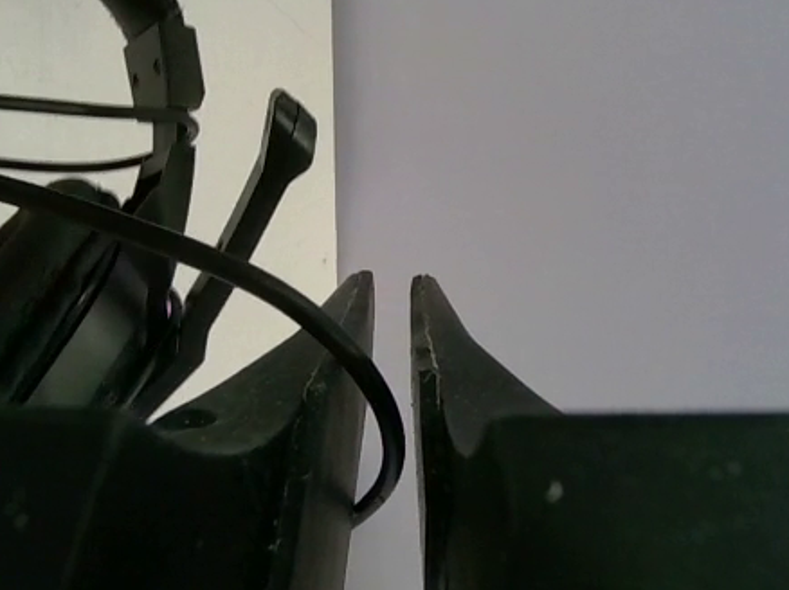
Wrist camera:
Operator: In 3D, how far are the fingertips from the black headphones @ (62, 313)? Roughly is fine.
Robot: 75 mm
